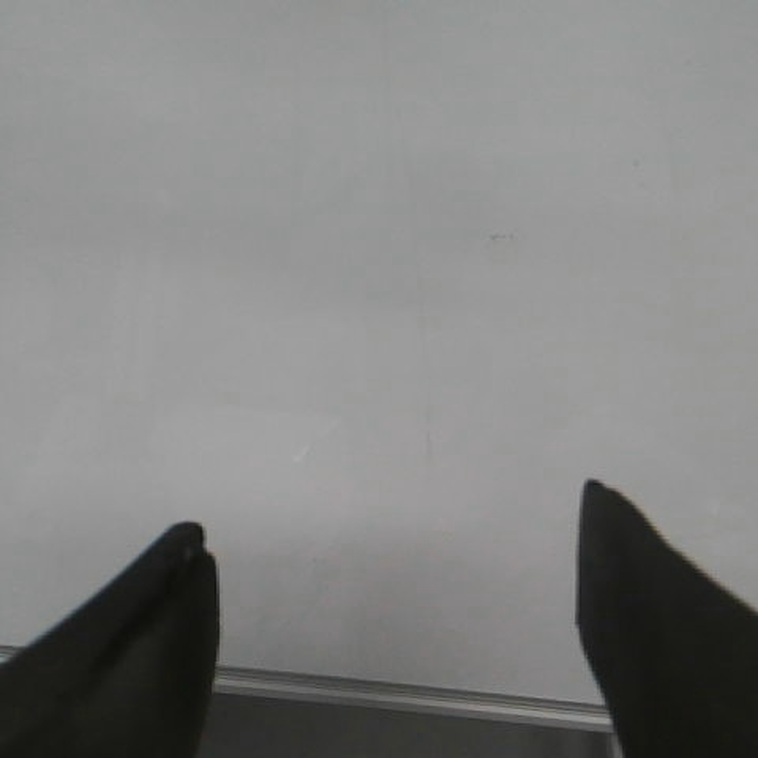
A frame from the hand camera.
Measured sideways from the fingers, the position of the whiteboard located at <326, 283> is 0.03 meters to the left.
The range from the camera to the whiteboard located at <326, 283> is 0.30 meters.
